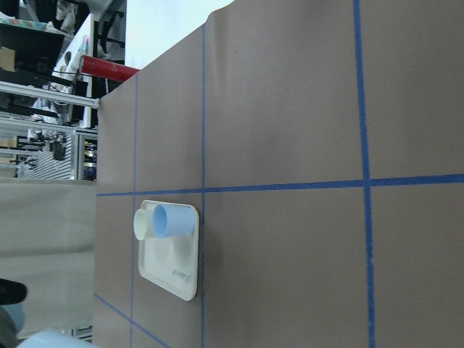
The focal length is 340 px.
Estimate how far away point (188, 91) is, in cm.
84.5
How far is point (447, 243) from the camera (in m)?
0.374
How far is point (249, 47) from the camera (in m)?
0.663
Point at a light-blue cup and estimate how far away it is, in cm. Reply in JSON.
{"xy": [172, 220], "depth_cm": 72.3}
